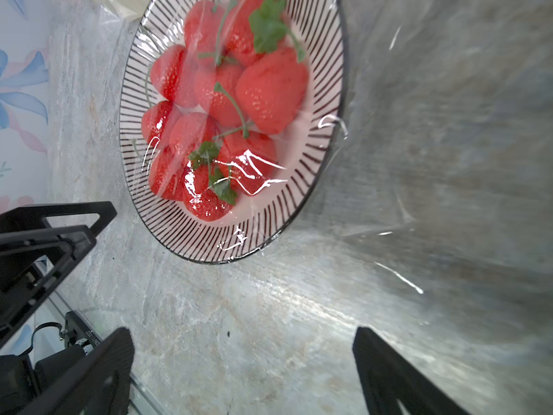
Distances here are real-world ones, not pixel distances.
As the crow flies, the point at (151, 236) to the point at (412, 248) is 25 cm.
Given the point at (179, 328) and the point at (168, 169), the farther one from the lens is the point at (179, 328).
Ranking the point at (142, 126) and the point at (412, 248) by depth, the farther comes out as the point at (142, 126).
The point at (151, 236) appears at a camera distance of 25 cm.
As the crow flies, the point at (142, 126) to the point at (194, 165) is 7 cm.
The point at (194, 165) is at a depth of 16 cm.
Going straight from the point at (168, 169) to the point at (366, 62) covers 15 cm.
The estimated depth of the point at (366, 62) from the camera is 15 cm.
